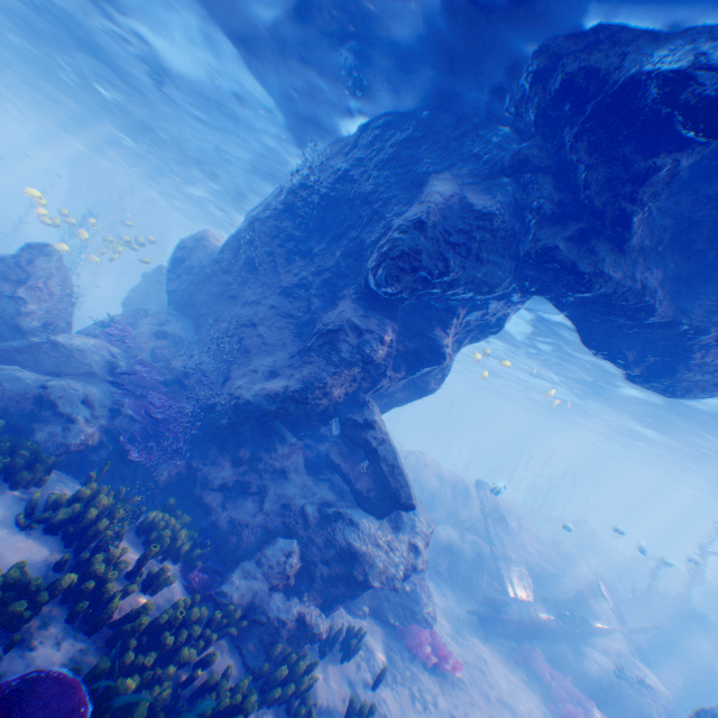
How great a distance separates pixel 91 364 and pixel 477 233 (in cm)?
1074

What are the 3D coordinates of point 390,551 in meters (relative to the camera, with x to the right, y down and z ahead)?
(0.78, 4.71, 8.78)

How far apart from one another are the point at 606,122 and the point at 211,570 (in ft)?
36.2

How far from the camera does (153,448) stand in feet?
27.9

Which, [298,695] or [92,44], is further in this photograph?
[92,44]

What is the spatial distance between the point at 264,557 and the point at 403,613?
5.50 meters

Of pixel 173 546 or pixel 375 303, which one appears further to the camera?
pixel 375 303

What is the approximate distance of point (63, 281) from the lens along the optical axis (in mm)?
11664

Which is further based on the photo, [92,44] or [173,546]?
[92,44]

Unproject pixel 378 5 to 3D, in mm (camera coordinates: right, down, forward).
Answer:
(390, -7025, 7125)

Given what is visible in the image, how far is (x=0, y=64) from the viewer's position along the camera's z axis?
22.2 metres

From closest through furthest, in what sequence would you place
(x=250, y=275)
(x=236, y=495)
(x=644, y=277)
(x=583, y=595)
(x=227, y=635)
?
(x=227, y=635)
(x=644, y=277)
(x=236, y=495)
(x=250, y=275)
(x=583, y=595)

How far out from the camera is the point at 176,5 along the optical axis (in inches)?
389

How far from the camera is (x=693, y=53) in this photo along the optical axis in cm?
487

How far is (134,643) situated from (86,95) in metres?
26.7

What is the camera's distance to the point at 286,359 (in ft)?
33.6

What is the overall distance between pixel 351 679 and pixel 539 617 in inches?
412

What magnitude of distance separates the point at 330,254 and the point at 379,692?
11.1 meters

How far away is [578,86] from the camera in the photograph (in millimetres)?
6031

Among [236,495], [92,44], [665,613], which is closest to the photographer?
[236,495]

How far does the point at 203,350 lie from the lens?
40.4 ft

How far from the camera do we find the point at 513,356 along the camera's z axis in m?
27.7

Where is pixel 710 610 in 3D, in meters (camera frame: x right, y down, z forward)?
(26.85, 19.23, 27.41)
